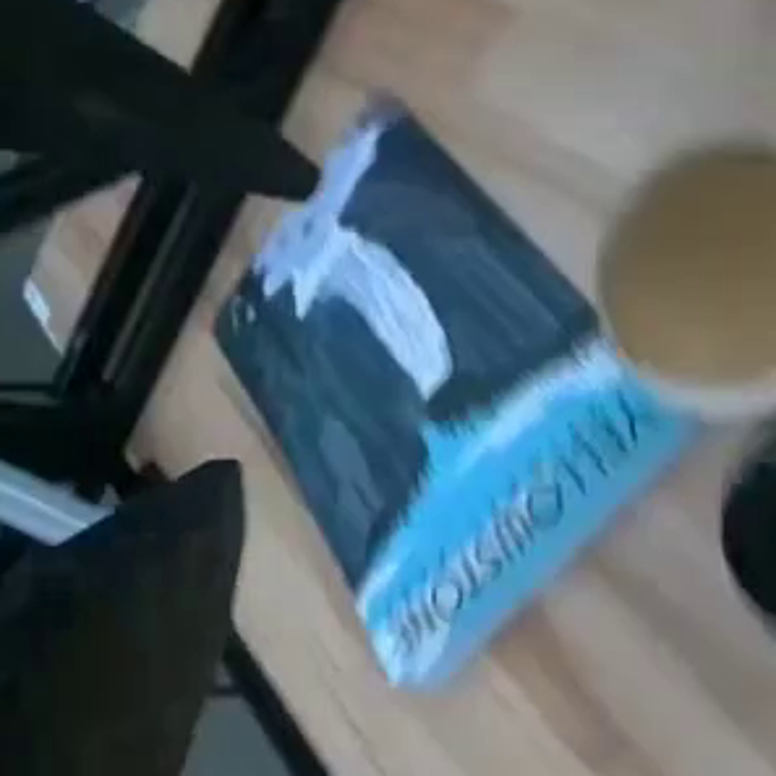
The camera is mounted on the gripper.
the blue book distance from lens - 33.6 centimetres
